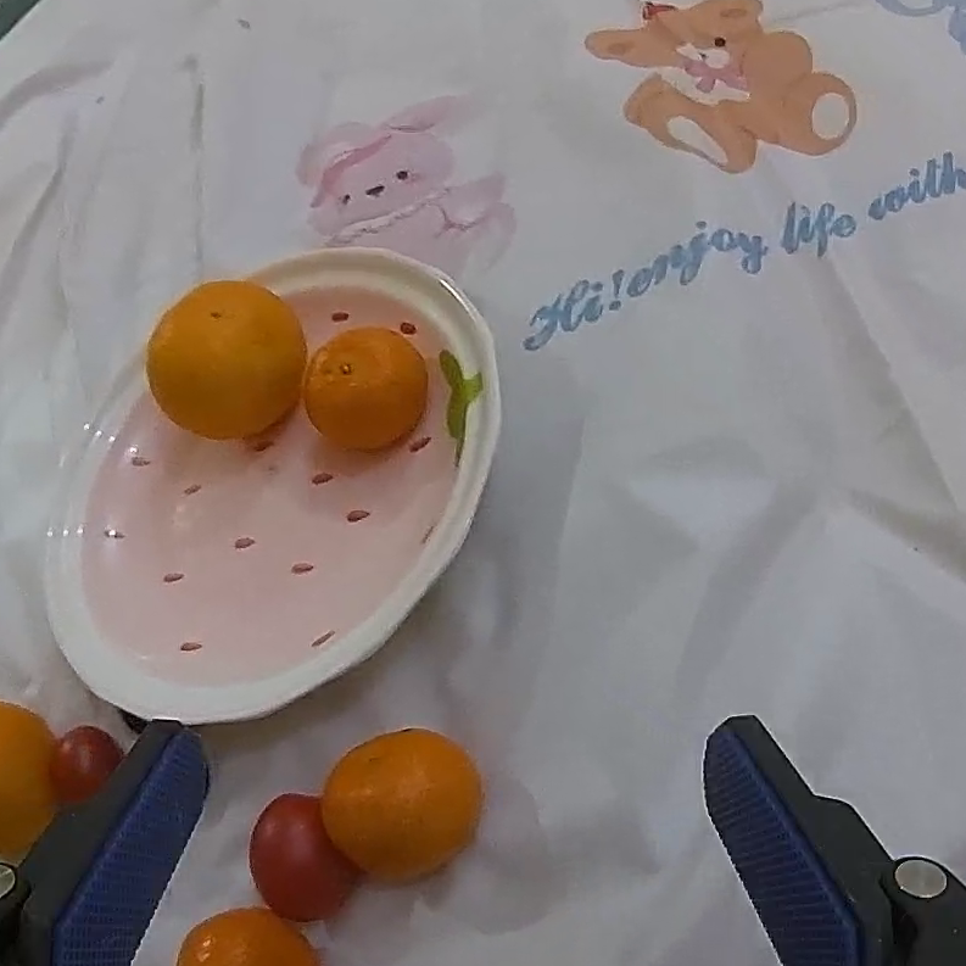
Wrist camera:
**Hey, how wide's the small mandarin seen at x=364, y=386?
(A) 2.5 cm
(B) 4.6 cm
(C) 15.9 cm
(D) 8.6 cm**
(B)

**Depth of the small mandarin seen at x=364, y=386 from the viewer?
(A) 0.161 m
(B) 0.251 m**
(B)

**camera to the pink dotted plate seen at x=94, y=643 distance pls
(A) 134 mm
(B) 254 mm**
(B)

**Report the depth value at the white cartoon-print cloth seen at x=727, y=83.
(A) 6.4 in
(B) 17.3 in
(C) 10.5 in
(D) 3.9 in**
(C)

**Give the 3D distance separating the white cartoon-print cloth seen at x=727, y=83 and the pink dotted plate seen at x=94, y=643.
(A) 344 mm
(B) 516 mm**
(A)

